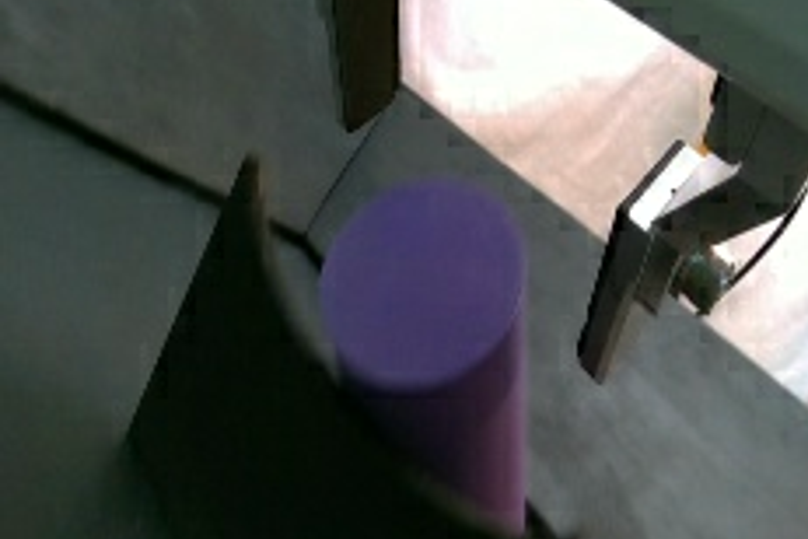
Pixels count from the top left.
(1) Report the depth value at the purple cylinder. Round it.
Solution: 5 inches
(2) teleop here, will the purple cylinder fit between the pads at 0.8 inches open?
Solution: no
